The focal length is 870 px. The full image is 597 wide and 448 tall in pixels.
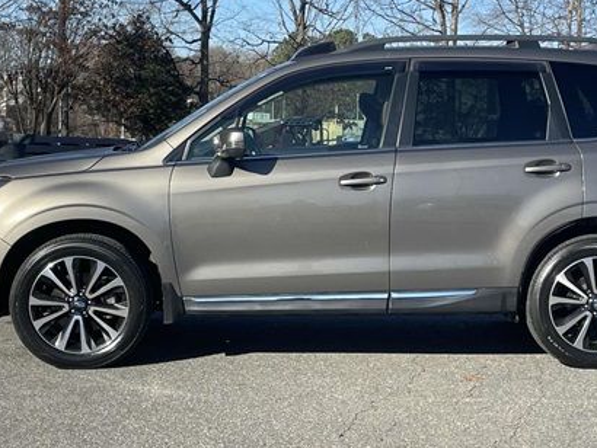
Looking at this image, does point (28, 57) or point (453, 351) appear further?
point (28, 57)

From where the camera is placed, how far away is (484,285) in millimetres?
5247

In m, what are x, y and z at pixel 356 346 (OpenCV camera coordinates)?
(0.39, 0.84, 5.89)

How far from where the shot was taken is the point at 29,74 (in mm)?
28635

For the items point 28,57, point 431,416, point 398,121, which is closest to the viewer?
point 431,416

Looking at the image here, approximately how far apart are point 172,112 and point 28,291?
2292 cm

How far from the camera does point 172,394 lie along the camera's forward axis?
4.91m

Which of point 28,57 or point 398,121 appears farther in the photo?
point 28,57

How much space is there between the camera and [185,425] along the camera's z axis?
4430 millimetres

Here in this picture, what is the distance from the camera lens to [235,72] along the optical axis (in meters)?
31.5

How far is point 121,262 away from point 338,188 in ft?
4.52

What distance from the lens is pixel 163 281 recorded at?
531 cm

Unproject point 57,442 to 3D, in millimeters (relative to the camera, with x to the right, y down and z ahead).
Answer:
(-1162, 1058, 4224)

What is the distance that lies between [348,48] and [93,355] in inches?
99.0

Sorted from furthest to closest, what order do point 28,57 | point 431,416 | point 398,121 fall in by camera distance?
point 28,57
point 398,121
point 431,416

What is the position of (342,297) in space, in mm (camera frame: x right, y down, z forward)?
(271, 448, 5274)

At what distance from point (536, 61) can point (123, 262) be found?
112 inches

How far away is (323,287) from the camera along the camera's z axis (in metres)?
5.26

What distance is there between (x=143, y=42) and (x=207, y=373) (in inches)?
914

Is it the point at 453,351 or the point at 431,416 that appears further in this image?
the point at 453,351

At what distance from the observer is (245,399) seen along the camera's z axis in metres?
4.83

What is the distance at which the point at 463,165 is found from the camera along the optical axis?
205 inches

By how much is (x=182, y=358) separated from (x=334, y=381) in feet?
3.61
